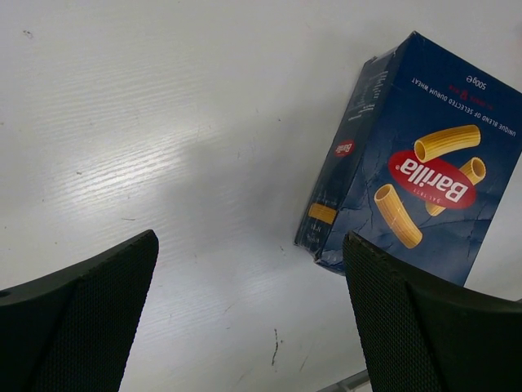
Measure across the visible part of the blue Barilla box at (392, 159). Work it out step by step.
Physical span ≈ 15.3 cm
Edge pixels: (335, 135), (498, 204)
Apparent span = sqrt((498 - 335)^2 + (204 - 135)^2) = 177 px
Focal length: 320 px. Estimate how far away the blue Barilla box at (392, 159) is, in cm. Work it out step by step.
Distance from the camera = focal length * physical span / apparent span = 320 * 15.3 / 177 = 27.7 cm
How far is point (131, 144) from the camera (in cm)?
27.9
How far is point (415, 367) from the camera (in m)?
0.08
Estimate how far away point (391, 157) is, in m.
0.25
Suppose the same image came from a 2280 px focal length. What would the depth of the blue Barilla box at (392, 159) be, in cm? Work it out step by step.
Distance from the camera = focal length * physical span / apparent span = 2280 * 15.3 / 177 = 197.1 cm
